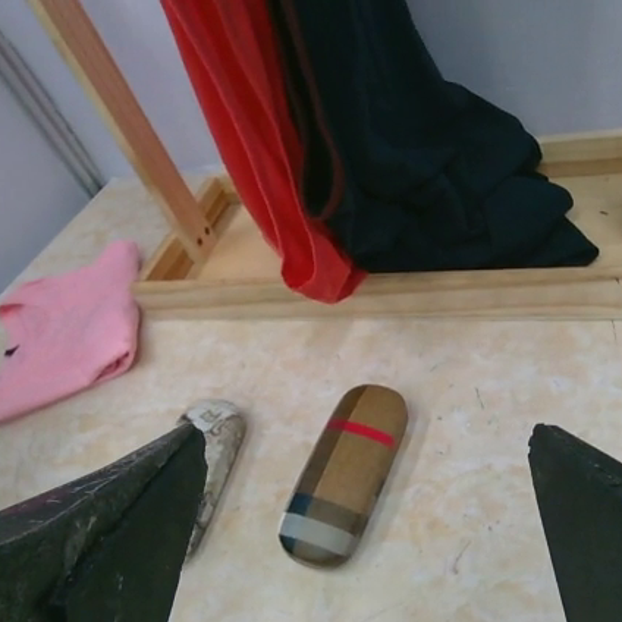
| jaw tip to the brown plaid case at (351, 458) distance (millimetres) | 307 |
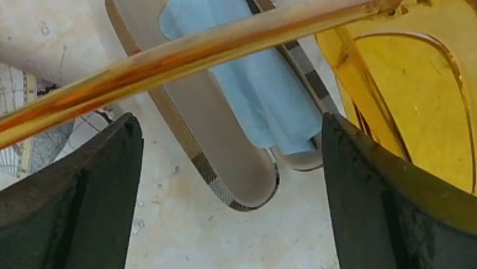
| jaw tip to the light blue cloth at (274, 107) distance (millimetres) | 139 |
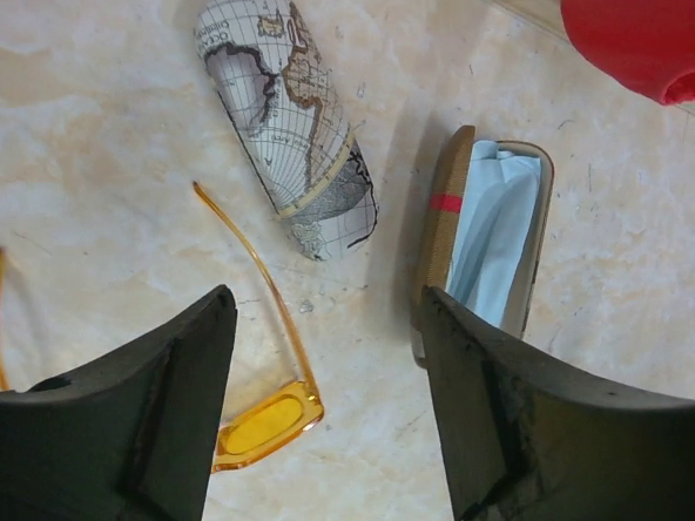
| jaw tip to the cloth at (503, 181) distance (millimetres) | 214 |
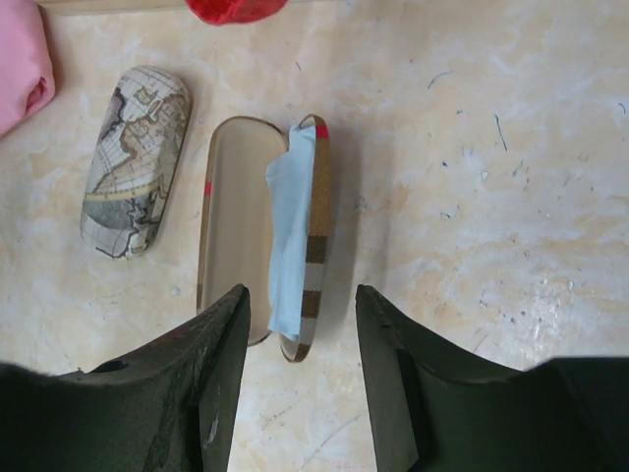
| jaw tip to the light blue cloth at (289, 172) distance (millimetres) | 141 |
